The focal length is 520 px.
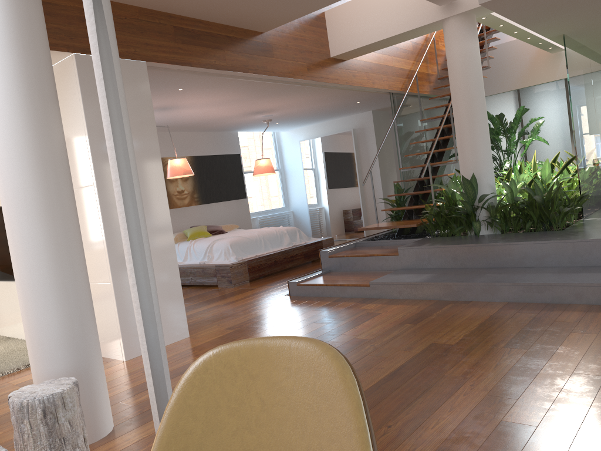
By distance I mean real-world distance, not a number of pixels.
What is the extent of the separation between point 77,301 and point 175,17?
287 centimetres

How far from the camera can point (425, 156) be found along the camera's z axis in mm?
8129

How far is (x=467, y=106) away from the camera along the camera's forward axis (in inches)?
206

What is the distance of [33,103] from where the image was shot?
2.42 m

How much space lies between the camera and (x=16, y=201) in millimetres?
2406

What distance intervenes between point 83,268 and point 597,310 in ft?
10.6

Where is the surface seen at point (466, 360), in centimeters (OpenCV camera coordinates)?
(93, 76, 292)

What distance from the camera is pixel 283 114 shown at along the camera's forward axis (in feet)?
28.1

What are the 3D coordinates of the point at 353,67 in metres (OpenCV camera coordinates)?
(0.66, -1.97, 6.49)

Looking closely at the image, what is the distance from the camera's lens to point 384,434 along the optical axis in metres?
2.21

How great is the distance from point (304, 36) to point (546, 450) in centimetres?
492

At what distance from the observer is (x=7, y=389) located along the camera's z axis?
142 inches

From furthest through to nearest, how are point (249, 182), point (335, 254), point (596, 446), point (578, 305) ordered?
point (249, 182), point (335, 254), point (578, 305), point (596, 446)

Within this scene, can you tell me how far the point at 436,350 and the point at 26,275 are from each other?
229 cm

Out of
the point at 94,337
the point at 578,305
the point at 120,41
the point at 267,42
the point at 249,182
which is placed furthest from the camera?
the point at 249,182

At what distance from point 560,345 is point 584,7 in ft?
10.1

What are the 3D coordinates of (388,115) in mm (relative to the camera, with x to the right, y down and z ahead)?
(1690, -2119, 10023)

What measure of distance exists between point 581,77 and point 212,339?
4881mm

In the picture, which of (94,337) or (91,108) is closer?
(94,337)

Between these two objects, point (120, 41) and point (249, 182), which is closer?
point (120, 41)

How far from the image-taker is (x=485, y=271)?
14.9 feet

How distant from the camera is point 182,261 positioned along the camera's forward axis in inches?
291

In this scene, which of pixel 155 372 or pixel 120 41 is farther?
pixel 120 41
